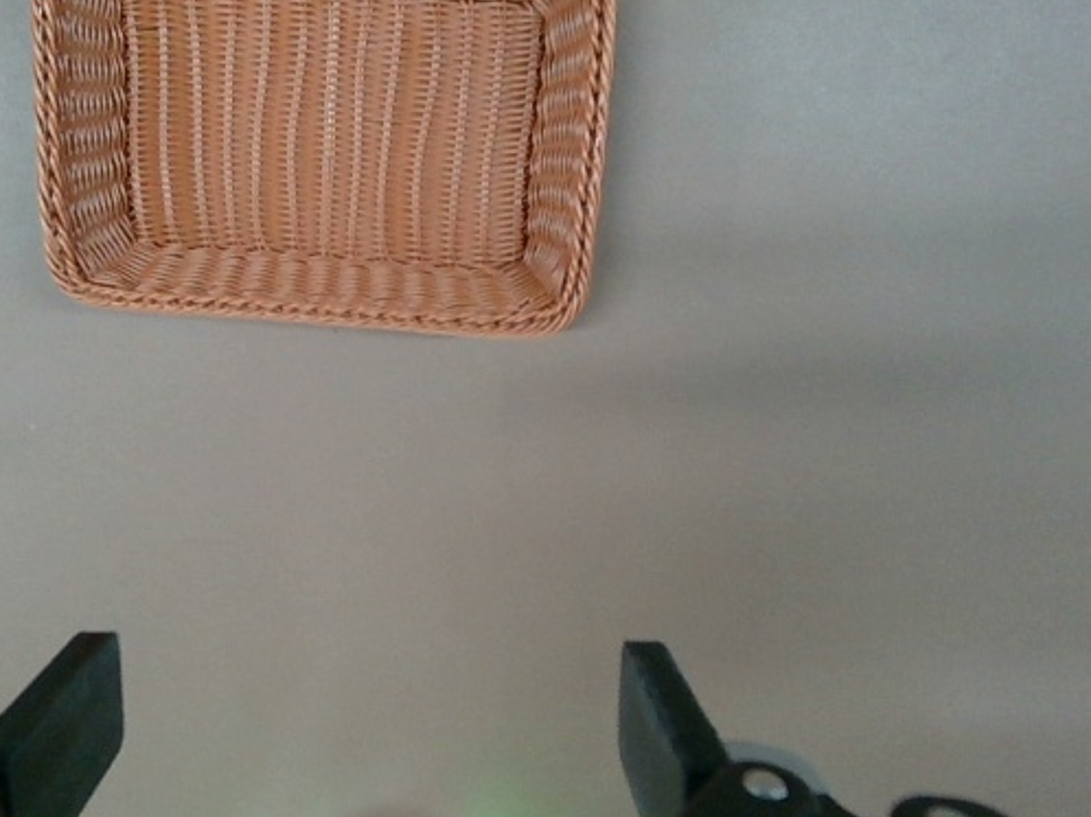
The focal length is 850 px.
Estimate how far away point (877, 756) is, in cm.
67.8
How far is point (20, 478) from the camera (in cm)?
63.3
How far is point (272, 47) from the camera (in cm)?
55.7
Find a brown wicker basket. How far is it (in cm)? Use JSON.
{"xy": [318, 110], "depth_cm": 56.6}
